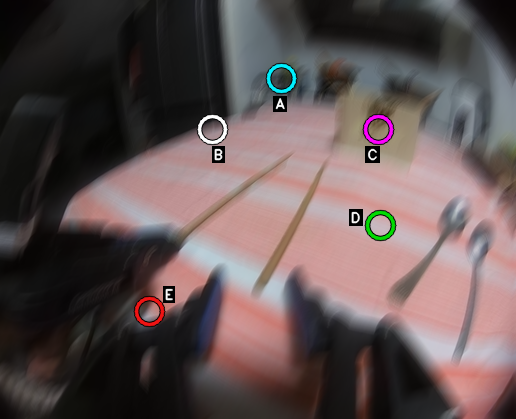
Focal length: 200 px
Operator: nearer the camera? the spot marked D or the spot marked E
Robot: spot marked E
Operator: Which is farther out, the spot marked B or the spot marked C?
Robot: spot marked B
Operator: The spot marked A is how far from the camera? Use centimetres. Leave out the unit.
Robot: 104.6
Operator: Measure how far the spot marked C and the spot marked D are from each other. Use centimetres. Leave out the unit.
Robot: 20.8
